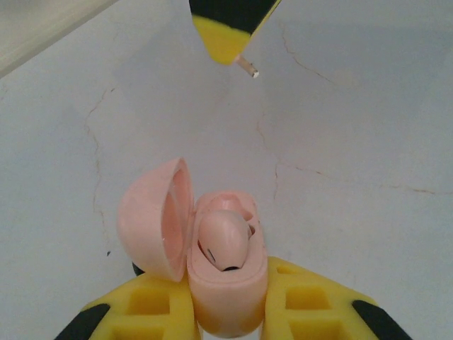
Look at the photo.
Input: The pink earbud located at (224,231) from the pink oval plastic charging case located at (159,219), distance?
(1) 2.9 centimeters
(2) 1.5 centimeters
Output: (2)
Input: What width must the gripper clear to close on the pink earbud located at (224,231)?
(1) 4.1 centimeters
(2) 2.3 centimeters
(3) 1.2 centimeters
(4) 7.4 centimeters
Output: (3)
